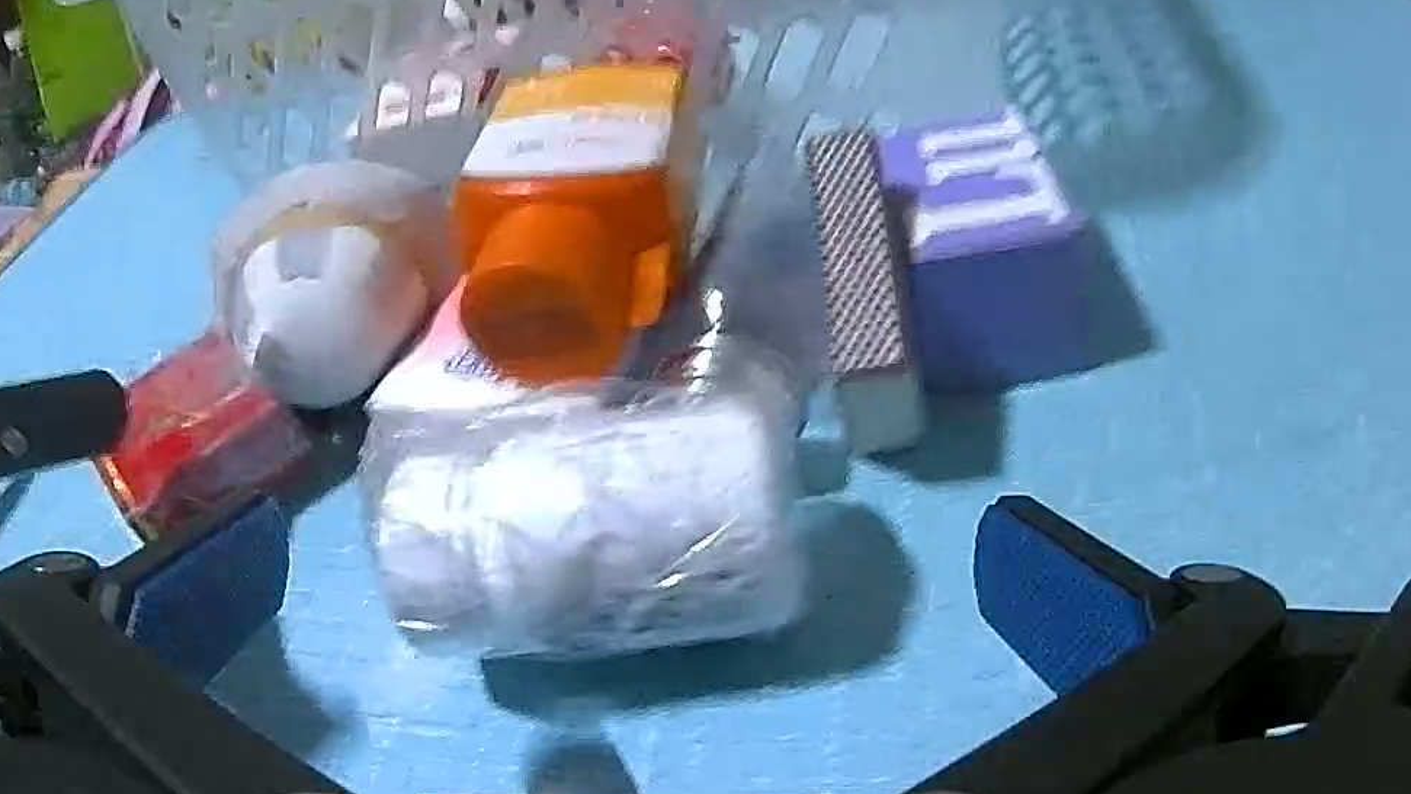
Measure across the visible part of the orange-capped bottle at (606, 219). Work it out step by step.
Physical span: about 4.9 cm
Edges: (456, 232), (690, 213)
Span in pixels = sqrt((690 - 456)^2 + (232 - 213)^2) = 235 px
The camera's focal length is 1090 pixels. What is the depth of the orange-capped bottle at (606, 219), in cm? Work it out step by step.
Distance = focal length * physical span / span in pixels = 1090 * 4.9 / 235 = 22.7 cm
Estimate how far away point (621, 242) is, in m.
0.213
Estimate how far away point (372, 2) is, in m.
0.266
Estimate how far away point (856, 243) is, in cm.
20.3
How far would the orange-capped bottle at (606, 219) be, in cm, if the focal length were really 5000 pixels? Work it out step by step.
Distance = focal length * physical span / span in pixels = 5000 * 4.9 / 235 = 104.3 cm
